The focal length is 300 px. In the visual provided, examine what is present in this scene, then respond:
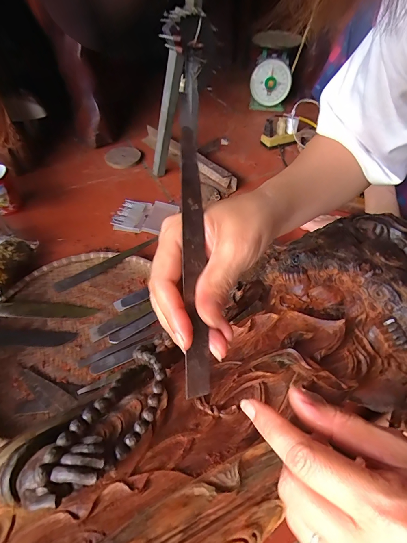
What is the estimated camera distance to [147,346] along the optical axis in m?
0.270

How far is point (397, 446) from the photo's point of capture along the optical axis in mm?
154

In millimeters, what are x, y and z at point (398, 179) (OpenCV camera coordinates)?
(210, -99, 323)

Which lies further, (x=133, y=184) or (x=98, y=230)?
(x=133, y=184)

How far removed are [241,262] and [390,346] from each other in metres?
0.195

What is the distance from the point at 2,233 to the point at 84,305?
25.4 cm

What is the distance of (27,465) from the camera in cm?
17.2

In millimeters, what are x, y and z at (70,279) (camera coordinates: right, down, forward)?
(-253, 15, 568)

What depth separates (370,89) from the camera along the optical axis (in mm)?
265

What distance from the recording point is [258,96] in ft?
3.284

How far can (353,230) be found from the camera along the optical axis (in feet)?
1.240

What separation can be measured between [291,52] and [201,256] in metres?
1.040

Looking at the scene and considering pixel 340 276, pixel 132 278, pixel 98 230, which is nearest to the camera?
pixel 340 276

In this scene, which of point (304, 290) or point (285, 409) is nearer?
point (285, 409)

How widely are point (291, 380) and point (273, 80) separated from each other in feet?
3.380

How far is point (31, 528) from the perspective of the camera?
0.162 m

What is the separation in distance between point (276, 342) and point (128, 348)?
0.889 ft

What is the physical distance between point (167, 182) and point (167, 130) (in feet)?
0.400

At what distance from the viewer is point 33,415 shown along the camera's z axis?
0.409 meters

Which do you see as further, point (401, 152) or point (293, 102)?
point (293, 102)

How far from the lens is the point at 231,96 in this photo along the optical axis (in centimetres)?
108.2

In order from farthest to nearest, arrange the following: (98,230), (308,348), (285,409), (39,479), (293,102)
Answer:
1. (293,102)
2. (98,230)
3. (308,348)
4. (285,409)
5. (39,479)

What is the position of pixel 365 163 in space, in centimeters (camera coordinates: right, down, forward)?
(17.3, -11.5, 31.9)
